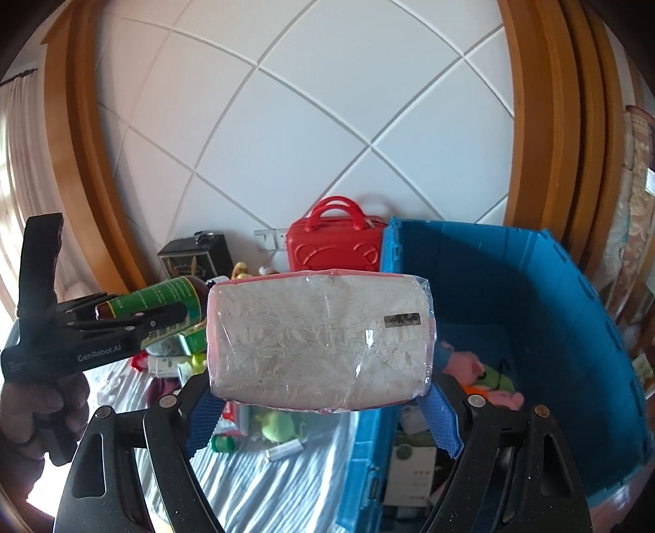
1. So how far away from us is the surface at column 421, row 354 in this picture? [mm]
86 mm
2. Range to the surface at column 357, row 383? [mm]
84 mm
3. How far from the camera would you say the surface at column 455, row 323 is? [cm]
58.7 cm
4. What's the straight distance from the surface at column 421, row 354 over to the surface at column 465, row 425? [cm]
3.2 cm
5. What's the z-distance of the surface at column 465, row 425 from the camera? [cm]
6.5 cm
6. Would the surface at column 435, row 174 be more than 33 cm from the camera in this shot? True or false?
true
